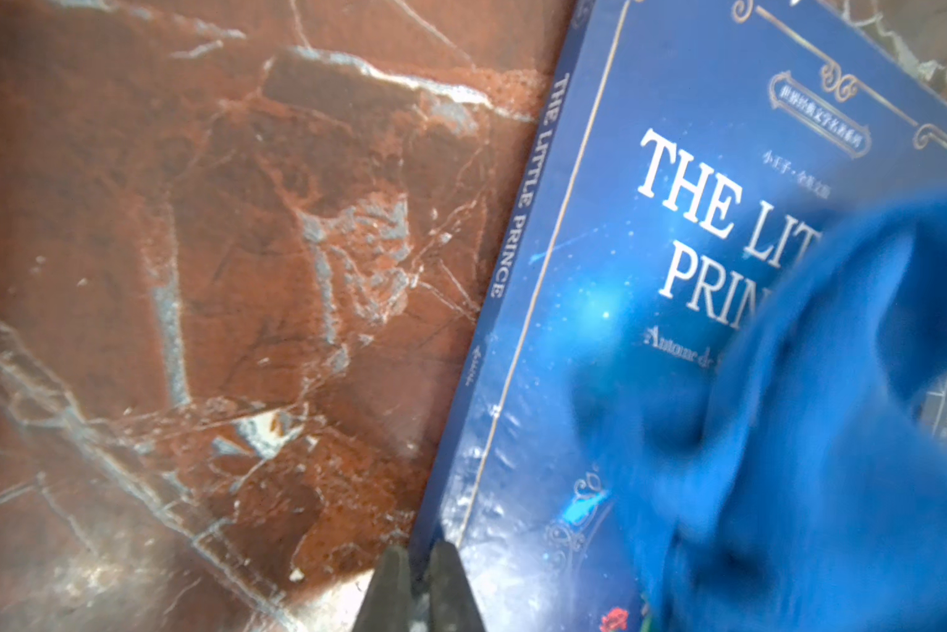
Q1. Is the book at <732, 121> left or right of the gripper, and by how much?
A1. It comes to 84 mm to the right.

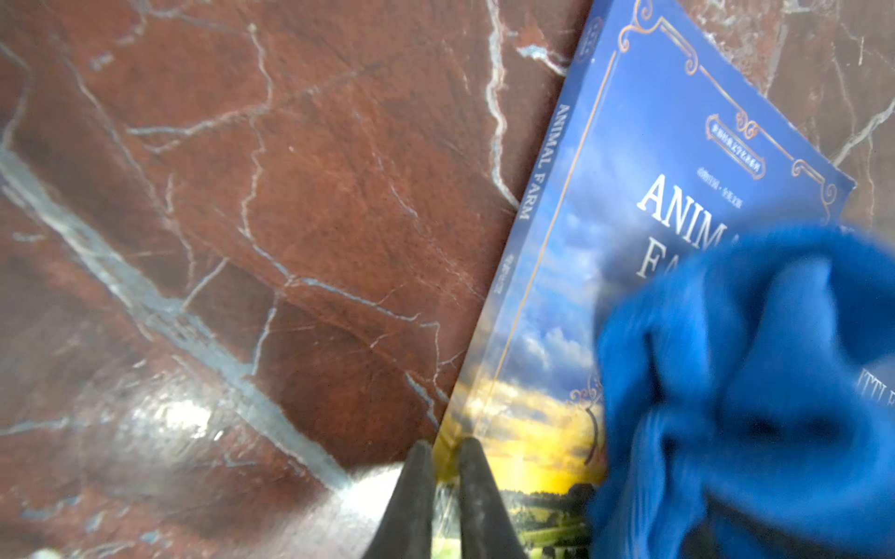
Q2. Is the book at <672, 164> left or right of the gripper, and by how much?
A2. It comes to 81 mm to the right.

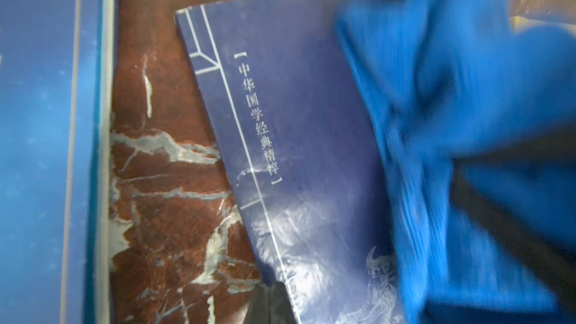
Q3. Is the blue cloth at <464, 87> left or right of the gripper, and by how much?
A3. It comes to 70 mm to the right.

